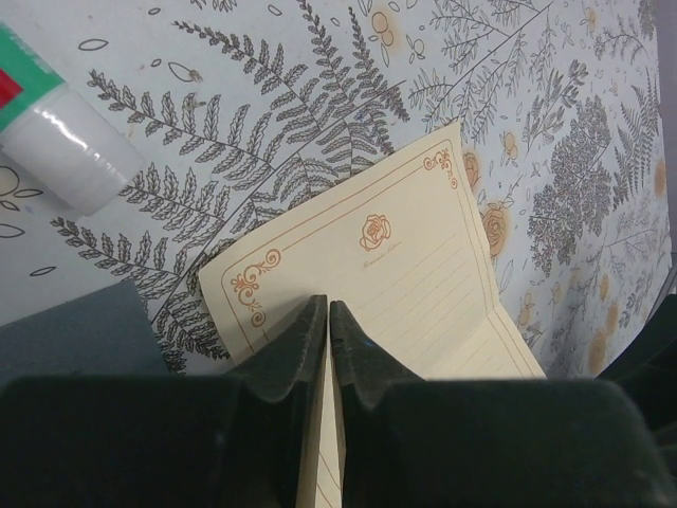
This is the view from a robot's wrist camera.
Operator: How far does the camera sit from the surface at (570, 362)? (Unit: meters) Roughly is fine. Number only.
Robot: 0.31
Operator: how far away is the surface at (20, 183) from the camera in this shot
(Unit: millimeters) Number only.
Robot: 95
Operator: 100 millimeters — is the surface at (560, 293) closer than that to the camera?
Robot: No
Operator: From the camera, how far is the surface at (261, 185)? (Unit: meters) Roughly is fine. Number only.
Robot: 0.13
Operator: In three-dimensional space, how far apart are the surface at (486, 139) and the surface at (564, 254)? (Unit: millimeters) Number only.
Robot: 125
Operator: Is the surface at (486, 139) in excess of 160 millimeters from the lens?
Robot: Yes
